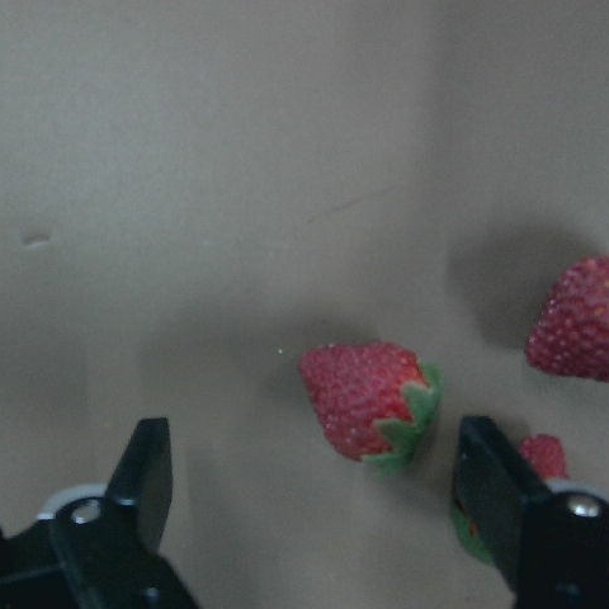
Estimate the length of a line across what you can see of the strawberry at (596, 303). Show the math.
Actual size ~ 2.9 cm
Edge pixels: (596, 258), (596, 379)
Size in pixels = 379 - 258 = 121 px
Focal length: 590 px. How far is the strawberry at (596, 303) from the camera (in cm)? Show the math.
Depth = focal length * actual size / size in pixels = 590 * 2.9 / 121 = 14.1 cm
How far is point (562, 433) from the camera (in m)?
0.17
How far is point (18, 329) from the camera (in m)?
0.16
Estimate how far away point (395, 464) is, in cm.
14.2
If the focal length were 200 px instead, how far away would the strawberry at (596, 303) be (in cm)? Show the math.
Depth = focal length * actual size / size in pixels = 200 * 2.9 / 121 = 4.8 cm
